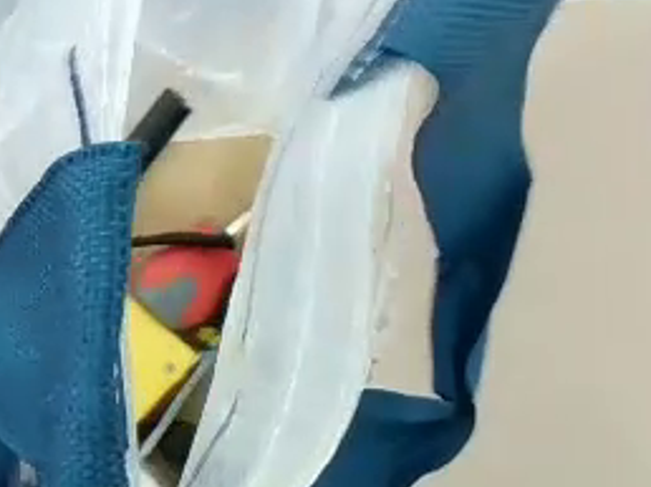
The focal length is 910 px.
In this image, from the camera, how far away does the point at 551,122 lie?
547mm

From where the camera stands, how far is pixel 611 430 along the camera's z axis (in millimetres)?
527

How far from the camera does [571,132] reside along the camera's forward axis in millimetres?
546

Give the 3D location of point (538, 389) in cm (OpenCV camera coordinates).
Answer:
(12.9, 8.4, 53.1)

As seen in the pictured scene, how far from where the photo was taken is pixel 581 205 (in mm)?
542

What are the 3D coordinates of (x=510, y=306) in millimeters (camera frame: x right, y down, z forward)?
(111, 35, 536)

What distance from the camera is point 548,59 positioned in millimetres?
551

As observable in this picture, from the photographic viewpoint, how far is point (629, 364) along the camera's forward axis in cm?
53.1

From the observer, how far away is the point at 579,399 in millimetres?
530

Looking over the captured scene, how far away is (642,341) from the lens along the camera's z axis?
53.2 centimetres

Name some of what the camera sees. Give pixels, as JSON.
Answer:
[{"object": "shopping bag", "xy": [288, 296]}, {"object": "navy strap handle", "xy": [74, 306]}]
